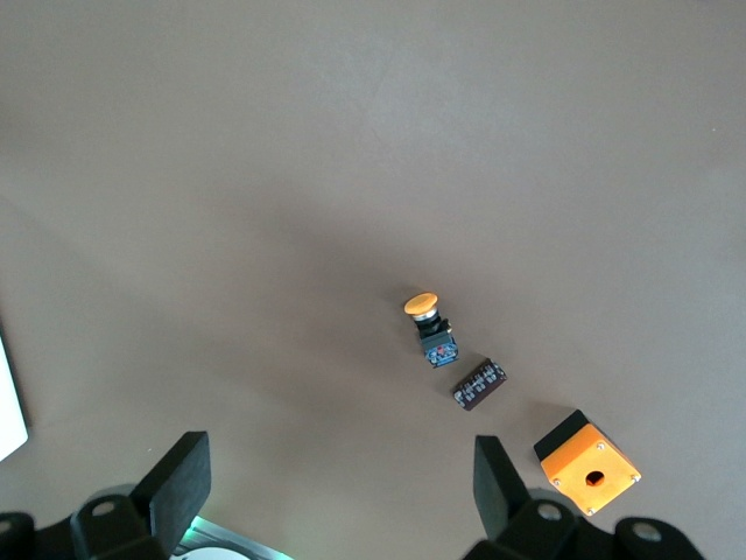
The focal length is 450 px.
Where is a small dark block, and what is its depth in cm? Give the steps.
Position in the image: (487, 376)
Endpoints: (458, 401), (499, 366)
Size in the image = sqrt((499 - 458)**2 + (401 - 366)**2) = 54 px
Physical size ~ 6.2 cm
Depth = focal length * physical size / size in the image = 450 * 6.2 / 54 = 51.7 cm
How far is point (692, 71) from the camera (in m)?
0.447
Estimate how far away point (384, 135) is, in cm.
47.6
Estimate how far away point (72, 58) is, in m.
0.467
